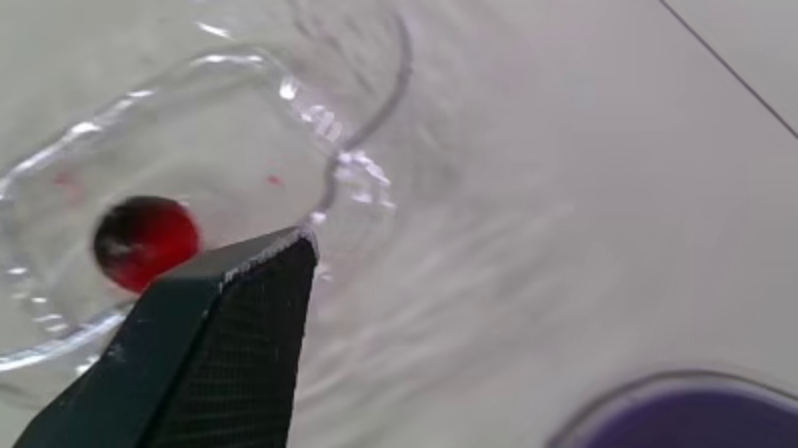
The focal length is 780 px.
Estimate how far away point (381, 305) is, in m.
0.253
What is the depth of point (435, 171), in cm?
28.2
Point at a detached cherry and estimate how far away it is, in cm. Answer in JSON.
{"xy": [147, 235], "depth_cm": 24.4}
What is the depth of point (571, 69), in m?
0.316
